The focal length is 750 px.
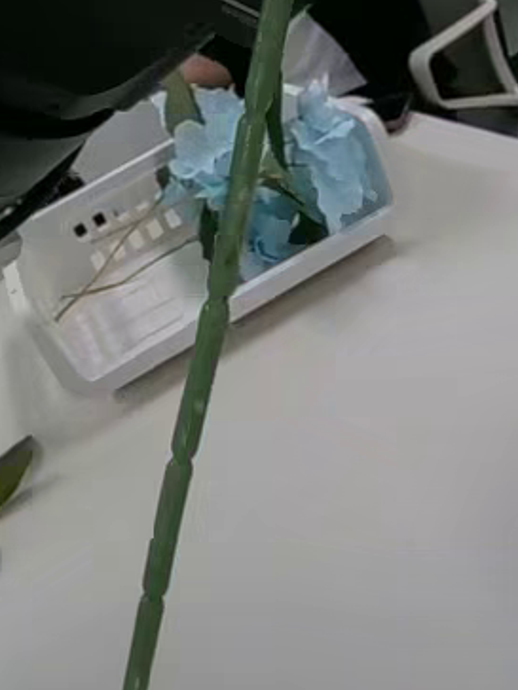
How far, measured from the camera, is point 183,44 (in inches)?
7.01

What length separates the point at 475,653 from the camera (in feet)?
1.26

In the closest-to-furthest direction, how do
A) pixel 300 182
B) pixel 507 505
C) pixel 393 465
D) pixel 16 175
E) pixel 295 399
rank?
pixel 16 175
pixel 507 505
pixel 393 465
pixel 295 399
pixel 300 182

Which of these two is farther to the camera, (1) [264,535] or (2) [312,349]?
(2) [312,349]

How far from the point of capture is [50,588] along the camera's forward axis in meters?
0.53

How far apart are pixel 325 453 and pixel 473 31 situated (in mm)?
1129

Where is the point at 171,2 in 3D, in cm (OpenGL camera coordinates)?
(-2.0, 7.8, -16.5)

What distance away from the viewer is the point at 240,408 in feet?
1.99

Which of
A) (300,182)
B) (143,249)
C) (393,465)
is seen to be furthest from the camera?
(143,249)

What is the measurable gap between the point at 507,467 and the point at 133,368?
32.7 centimetres

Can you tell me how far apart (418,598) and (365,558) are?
0.04 meters

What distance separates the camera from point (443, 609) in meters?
0.41

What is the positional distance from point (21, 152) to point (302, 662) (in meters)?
0.32

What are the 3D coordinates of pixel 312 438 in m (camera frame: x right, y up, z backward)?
(0.038, -0.067, -0.547)

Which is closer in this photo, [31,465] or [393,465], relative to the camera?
[393,465]

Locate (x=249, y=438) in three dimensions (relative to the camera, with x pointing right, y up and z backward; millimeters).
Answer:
(-7, -70, -572)

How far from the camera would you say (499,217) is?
67.9 centimetres

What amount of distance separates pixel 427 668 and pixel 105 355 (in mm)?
450

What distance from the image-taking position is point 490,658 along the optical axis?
37.8 cm

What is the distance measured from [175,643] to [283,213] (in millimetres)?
421

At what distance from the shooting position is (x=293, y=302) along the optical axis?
0.70 meters

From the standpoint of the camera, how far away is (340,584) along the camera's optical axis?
44.3 centimetres

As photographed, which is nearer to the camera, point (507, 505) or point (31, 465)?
point (507, 505)
